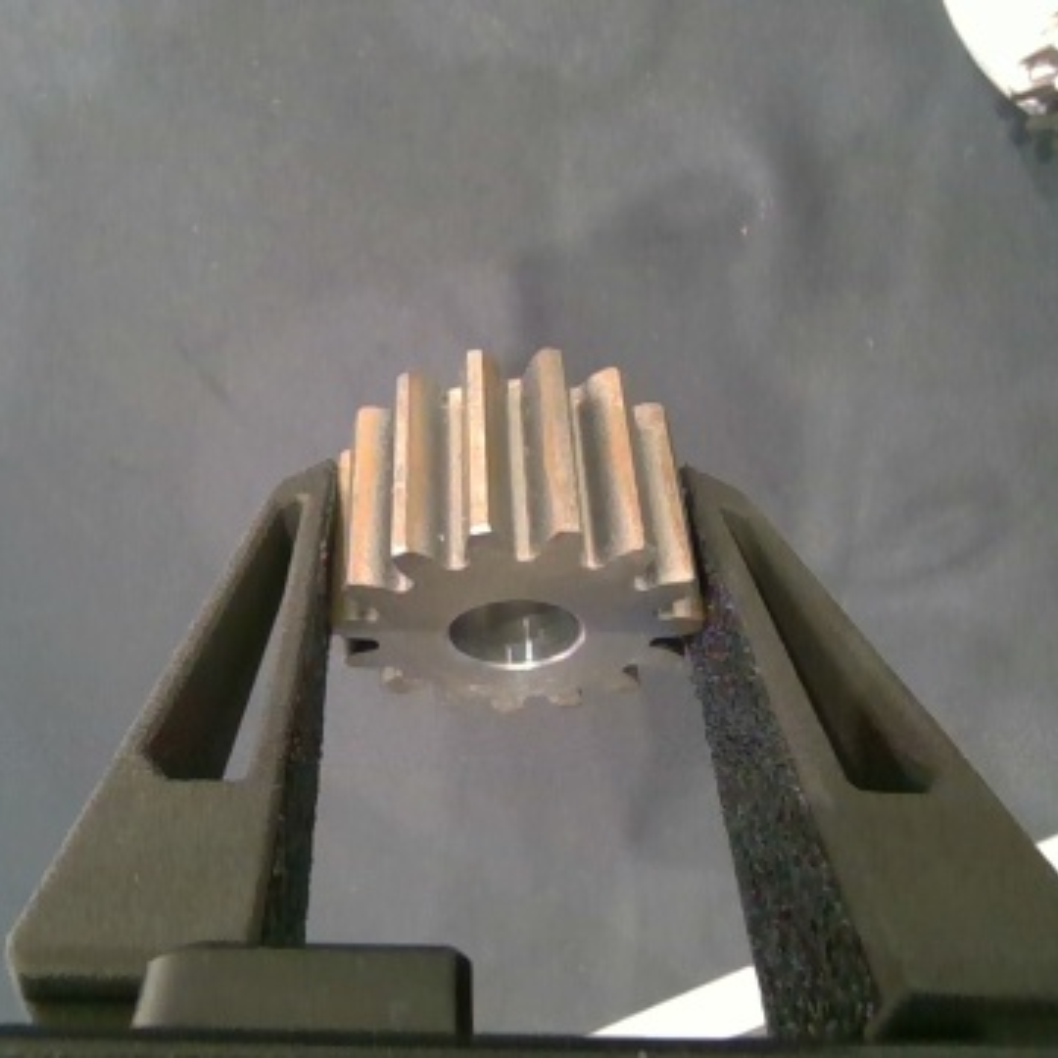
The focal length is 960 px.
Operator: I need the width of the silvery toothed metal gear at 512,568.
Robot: 0.038 m.
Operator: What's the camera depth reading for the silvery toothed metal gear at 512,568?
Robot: 0.103 m.
